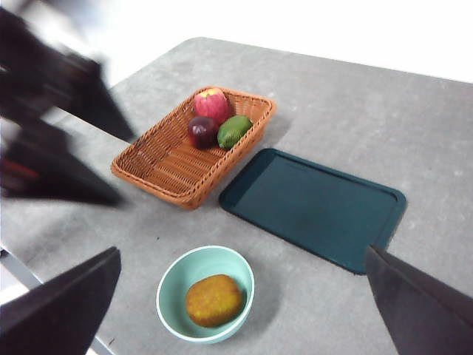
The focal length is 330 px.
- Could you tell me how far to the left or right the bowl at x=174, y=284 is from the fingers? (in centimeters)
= left 9.0
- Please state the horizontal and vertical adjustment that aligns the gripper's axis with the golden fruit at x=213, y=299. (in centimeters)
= left 3.6; down 21.5
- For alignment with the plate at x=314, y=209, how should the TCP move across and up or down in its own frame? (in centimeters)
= right 11.3; down 16.7
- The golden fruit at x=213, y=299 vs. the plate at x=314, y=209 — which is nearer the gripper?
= golden fruit
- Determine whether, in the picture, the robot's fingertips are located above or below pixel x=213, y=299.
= Above
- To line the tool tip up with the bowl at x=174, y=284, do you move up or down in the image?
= down
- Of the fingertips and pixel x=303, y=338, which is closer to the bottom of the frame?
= Pixel x=303, y=338
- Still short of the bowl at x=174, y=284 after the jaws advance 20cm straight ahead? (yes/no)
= Yes
